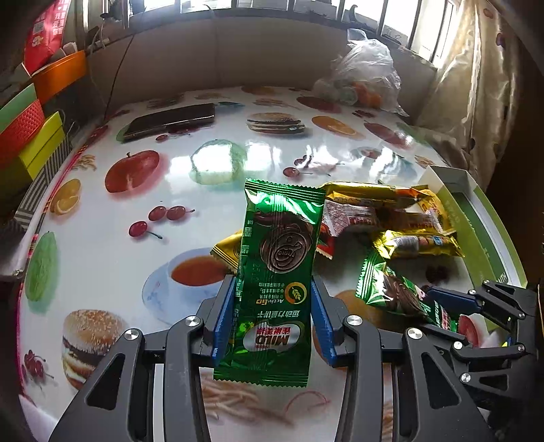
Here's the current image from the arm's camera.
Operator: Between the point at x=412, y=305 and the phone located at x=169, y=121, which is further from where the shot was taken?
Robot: phone located at x=169, y=121
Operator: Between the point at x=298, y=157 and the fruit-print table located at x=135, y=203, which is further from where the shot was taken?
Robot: point at x=298, y=157
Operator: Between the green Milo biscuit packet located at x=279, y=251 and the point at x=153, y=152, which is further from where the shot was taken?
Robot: point at x=153, y=152
